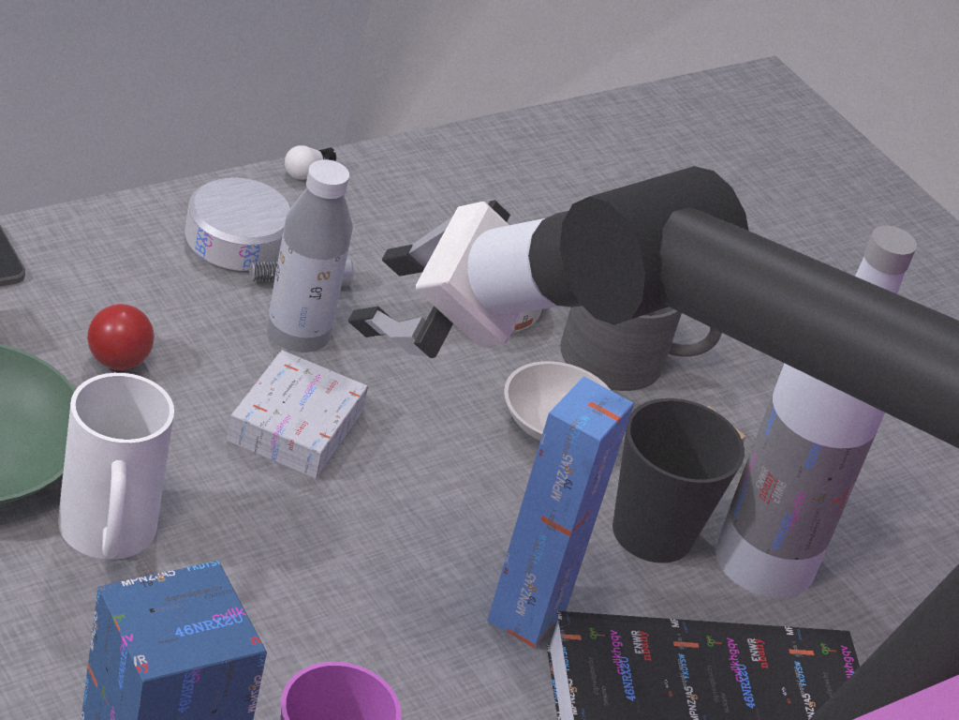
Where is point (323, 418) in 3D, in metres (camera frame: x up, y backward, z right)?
(-0.043, -1.610, -0.113)

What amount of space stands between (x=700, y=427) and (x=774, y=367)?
220 millimetres

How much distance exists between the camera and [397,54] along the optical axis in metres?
3.617

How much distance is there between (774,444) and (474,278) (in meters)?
0.391

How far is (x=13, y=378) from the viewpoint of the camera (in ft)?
5.215

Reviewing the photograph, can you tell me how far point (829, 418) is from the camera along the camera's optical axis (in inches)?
58.70

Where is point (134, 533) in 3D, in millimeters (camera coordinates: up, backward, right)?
(-117, -1494, -233)

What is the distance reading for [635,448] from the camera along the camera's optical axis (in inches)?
61.01

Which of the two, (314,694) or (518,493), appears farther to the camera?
(518,493)

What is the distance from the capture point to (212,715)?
122.0 centimetres

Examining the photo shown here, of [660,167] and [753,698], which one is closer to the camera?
[753,698]

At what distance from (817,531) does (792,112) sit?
2.133 ft

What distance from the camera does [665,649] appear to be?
149.4 centimetres

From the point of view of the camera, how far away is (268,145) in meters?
3.059

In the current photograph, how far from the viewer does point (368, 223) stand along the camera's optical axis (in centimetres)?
184.2

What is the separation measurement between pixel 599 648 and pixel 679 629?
6.3cm

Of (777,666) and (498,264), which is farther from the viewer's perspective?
(777,666)
